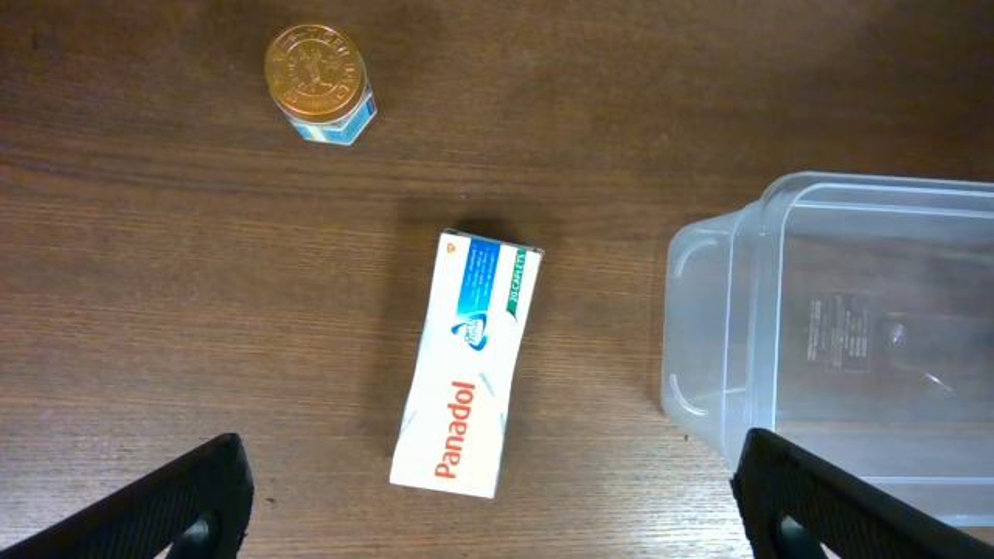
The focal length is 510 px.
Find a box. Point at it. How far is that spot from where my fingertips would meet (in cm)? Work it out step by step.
Where the fingertips would meet: pixel (494, 459), depth ~ 9.5 cm
Box: pixel (471, 362), depth ~ 23.4 cm
Forward = object depth - fingertip depth = 23.4 - 9.5 = 13.9 cm
Right of the fingertips ~ -1.2 cm
Down from the fingertips ~ 0.4 cm
Distance = sqrt(forward**2 + right**2 + down**2) = sqrt(13.9**2 + (-1.2)**2 + 0.4**2) = 14.0 cm
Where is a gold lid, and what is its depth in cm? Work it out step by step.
Pixel: (319, 81)
Edges: (264, 73), (364, 73)
Size in the image = 364 - 264 = 100 px
True size ~ 4.0 cm
Distance = focal length * true size / size in the image = 510 * 4.0 / 100 = 20.4 cm
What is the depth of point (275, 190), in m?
0.252
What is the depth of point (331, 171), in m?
0.256
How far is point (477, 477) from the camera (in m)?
0.237
